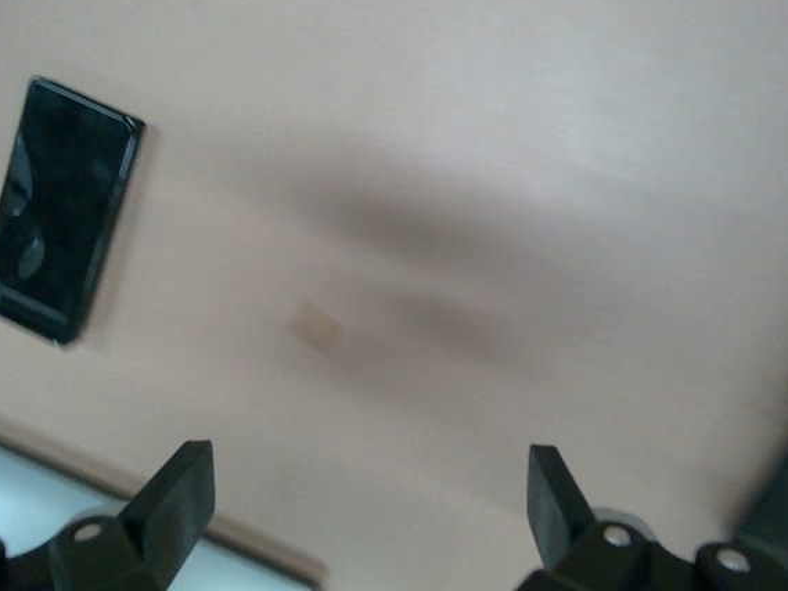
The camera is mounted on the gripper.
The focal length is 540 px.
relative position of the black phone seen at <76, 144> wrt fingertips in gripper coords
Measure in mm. Using the gripper's own axes, the move from the fingertips to the black phone seen at <76, 144> is 192 millimeters to the left, 112 millimeters up and 178 millimeters forward.
